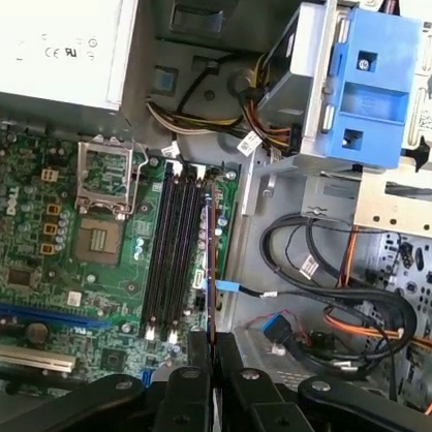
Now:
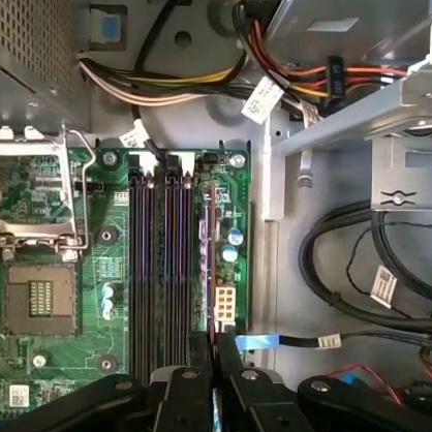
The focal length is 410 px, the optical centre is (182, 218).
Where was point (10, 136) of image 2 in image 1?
[101, 141]
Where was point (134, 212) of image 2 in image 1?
[164, 196]
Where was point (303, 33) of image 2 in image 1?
[276, 112]
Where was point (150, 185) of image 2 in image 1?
[176, 181]
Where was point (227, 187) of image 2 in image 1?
[222, 190]
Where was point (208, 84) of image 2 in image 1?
[220, 126]
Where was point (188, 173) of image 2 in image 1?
[200, 178]
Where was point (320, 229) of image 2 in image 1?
[277, 225]
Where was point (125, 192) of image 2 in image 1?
[160, 183]
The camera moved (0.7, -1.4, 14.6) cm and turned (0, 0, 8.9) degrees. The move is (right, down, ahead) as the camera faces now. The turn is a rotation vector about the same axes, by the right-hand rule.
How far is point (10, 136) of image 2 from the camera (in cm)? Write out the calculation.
In image 1: (101, 141)
Lens distortion: small
With the camera's turn undone = (101, 141) rotated by (0, 0, -8.9) degrees = (90, 154)
Shift in x = 90 - 10 = 80 px
Pixels from centre = 90 - 182 = -92 px
Depth = (focal length × move right - pixels from centre × move ahead) / shift = (410 × 0.7 - (-92) × 14.6) / 80 = (287 - (-1343.2)) / 80 = 1630.2 / 80 = 20.4 cm
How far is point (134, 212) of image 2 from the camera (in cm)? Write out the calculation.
In image 1: (164, 196)
Lens distortion: small
With the camera's turn undone = (164, 196) rotated by (0, 0, -8.9) degrees = (161, 199)
Shift in x = 161 - 134 = 27 px
Pixels from centre = 161 - 182 = -21 px
Depth = (focal length × move right - pixels from centre × move ahead) / shift = (410 × 0.7 - (-21) × 14.6) / 27 = (287 - (-306.6)) / 27 = 593.6 / 27 = 22.0 cm
